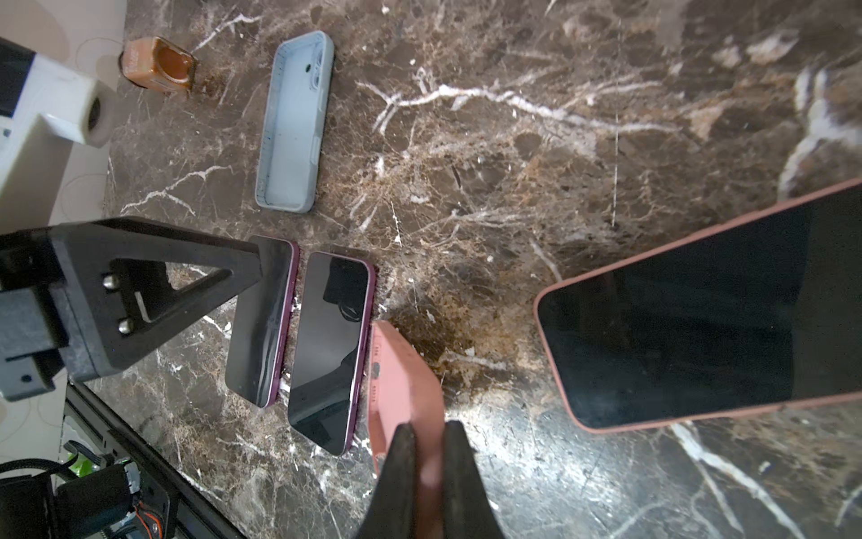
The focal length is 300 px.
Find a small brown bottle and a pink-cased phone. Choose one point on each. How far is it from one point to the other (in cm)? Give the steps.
Small brown bottle: pixel (157, 64), depth ≈ 35.6 cm
Pink-cased phone: pixel (725, 412), depth ≈ 13.3 cm
Gap across the image ≈ 53.5 cm
Depth gap = 35.6 − 13.3 = 22.3 cm
Distance = √(gap across the image² + depth gap²) = √(53.5² + 22.3²) = 58.0 cm
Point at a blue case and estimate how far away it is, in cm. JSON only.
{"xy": [297, 98], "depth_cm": 28.6}
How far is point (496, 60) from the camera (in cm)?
20.0
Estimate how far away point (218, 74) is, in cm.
36.0
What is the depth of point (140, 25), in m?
0.48
